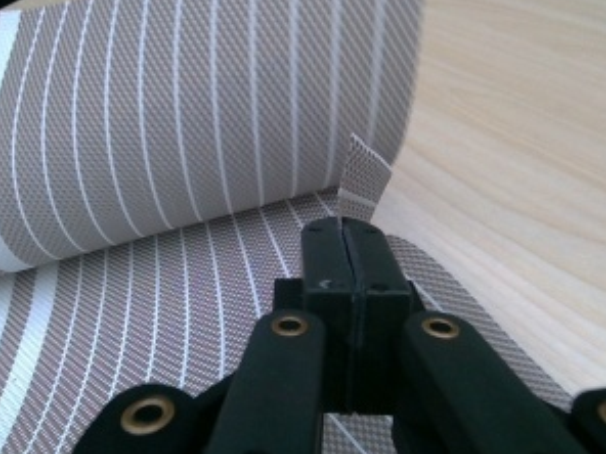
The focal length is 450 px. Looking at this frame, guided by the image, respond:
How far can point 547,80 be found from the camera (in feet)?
0.804

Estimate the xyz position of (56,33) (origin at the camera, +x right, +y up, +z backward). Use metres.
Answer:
(-0.085, 0.067, -0.150)

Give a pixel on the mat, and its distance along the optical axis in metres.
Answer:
[361,168], 0.160 metres

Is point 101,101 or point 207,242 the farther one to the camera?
point 207,242

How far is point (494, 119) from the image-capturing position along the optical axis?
23.5cm

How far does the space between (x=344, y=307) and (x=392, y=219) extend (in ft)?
0.452

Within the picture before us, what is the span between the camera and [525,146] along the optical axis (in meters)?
0.222

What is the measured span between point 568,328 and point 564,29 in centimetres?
19.2

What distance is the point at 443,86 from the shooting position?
254 mm

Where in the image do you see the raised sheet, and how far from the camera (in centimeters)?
[117,129], 15.1 centimeters

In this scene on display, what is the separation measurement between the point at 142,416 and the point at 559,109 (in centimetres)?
24.9

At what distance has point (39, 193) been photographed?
0.159 metres

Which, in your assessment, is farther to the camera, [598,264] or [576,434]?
[598,264]

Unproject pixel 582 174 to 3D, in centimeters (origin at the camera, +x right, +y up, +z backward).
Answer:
(13.1, 2.4, -20.9)

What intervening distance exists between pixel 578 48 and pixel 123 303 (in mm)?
279

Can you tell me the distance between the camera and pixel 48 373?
6.81 inches

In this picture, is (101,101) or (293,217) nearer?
(101,101)

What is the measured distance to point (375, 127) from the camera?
160 mm

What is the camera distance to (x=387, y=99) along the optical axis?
0.153 metres
